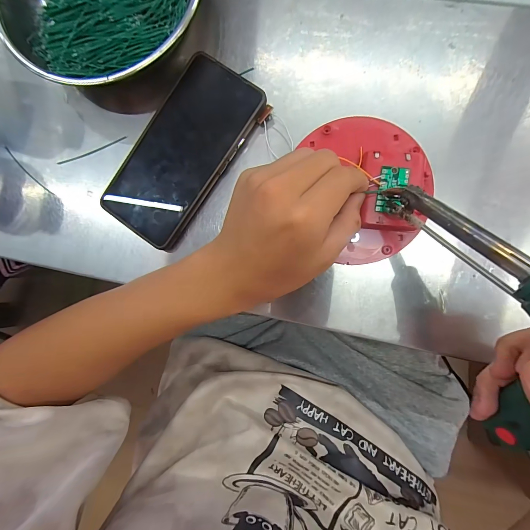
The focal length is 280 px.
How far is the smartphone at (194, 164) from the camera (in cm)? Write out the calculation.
Opposite edges: (235, 72), (132, 231)
Actual size parallel to the image plane ≈ 16.7 cm
Size in the image = sqrt((235 - 132)^2 + (231 - 72)^2) = 189 px
Distance = focal length * actual size / size in the image = 280 * 16.7 / 189 = 24.7 cm
